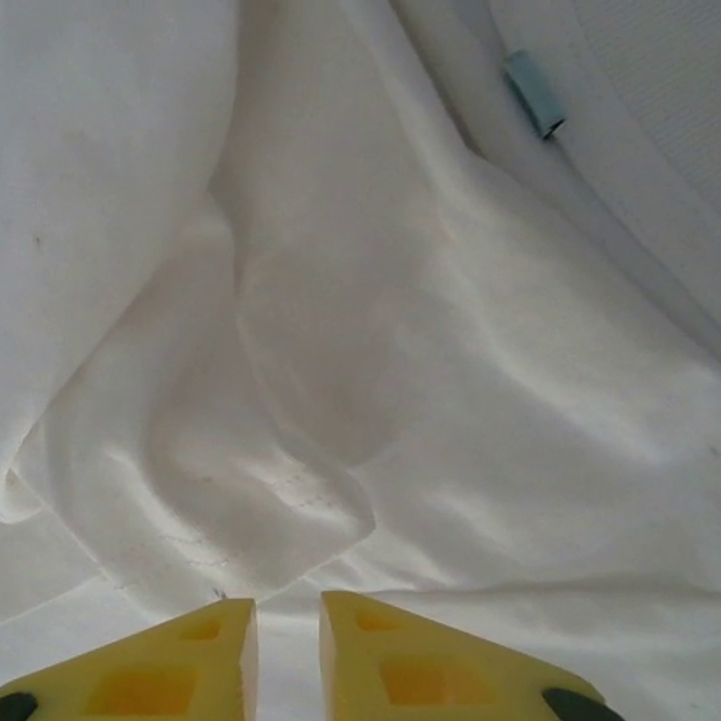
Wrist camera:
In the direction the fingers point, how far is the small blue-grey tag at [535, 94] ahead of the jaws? 47mm in the pointing direction.
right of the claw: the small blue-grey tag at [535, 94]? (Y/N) Y
